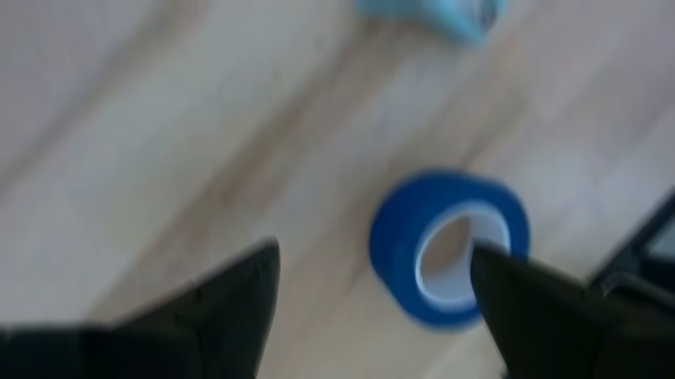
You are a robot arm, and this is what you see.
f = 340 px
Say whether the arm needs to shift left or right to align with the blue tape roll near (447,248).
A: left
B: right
B: right
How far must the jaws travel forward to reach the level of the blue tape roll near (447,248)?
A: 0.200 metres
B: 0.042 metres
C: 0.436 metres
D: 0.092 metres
B: 0.042 metres
